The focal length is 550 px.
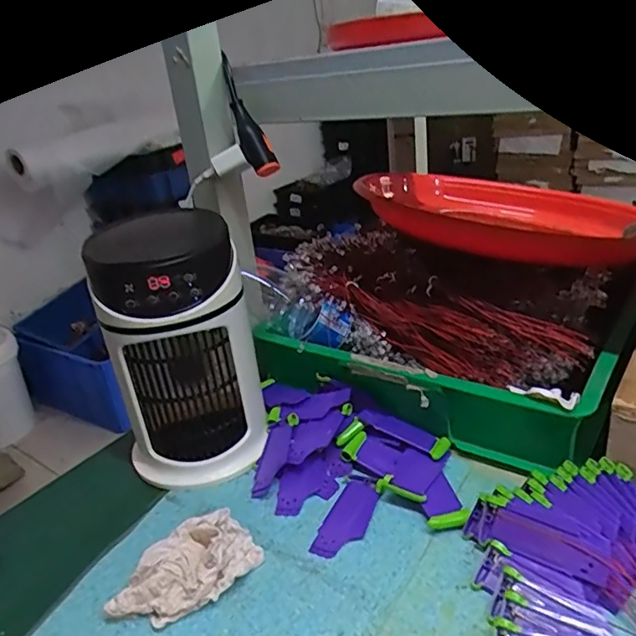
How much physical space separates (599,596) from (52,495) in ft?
1.584

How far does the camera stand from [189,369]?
49.4cm

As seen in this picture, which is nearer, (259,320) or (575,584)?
(575,584)

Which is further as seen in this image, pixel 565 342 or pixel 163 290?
pixel 565 342

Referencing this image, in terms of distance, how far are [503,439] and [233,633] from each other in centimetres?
29.1

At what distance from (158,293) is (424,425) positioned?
283 millimetres

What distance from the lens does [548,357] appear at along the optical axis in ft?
1.751

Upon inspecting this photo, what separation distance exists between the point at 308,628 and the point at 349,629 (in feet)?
0.094

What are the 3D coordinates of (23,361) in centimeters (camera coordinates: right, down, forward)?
(-100.2, 14.7, 187.2)

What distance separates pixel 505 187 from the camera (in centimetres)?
81.2

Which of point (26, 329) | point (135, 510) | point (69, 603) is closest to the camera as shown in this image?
point (69, 603)

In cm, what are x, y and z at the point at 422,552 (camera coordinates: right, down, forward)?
(8.1, 18.3, 42.9)

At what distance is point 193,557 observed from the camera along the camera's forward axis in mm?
427

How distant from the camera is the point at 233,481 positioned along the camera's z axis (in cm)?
52.8

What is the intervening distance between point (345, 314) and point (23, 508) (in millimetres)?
377

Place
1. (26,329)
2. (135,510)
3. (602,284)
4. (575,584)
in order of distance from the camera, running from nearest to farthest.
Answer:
(575,584), (135,510), (602,284), (26,329)

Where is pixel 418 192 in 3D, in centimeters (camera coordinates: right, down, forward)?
(14.5, -18.3, 79.7)

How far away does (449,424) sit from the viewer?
529 millimetres

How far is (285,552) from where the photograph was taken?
1.456ft

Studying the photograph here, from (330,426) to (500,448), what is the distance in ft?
0.539

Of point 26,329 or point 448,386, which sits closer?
point 448,386

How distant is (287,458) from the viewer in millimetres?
518

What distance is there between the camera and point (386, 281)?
2.152 feet
